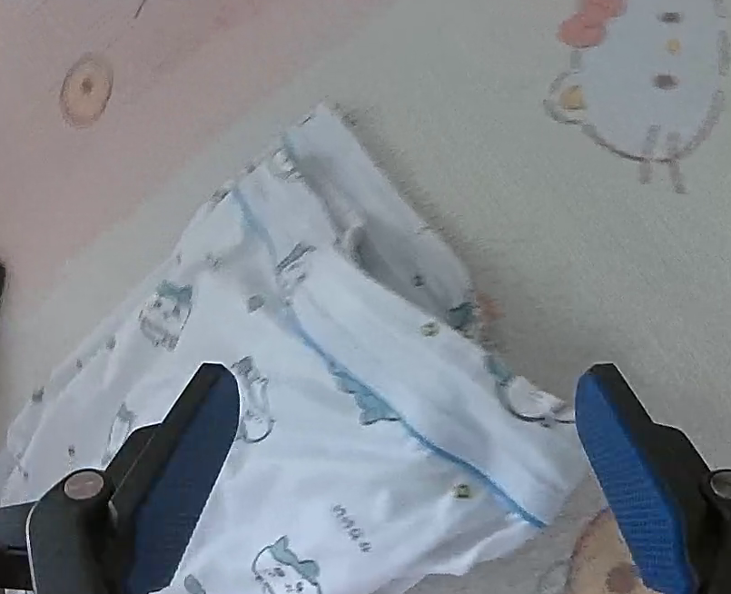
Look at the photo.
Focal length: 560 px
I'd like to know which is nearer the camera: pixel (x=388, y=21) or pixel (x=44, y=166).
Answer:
pixel (x=388, y=21)
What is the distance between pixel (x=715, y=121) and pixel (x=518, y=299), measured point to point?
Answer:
around 14.5 centimetres
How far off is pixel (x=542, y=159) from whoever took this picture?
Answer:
around 29.3 centimetres
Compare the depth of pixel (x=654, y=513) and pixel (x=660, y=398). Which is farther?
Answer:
pixel (x=660, y=398)
